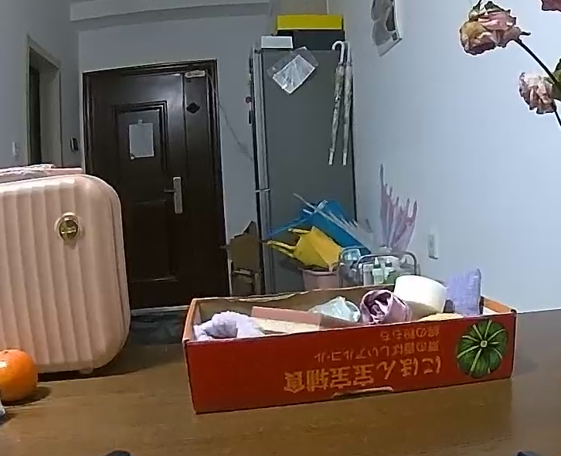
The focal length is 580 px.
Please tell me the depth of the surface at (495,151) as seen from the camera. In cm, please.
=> Around 157.6 centimeters.
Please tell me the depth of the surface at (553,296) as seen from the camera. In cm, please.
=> Around 128.5 centimeters.
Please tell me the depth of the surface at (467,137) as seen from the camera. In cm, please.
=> Around 176.2 centimeters.
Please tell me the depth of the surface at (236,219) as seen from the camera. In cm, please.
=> Around 510.4 centimeters.
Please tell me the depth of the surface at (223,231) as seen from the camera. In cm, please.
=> Around 508.8 centimeters.
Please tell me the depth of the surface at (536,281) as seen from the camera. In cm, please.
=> Around 136.8 centimeters.
